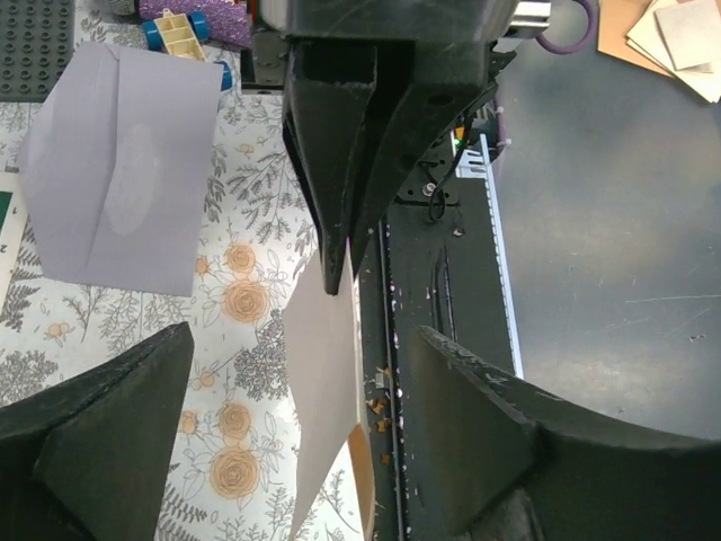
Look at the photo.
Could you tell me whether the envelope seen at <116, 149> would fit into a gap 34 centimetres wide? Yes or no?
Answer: yes
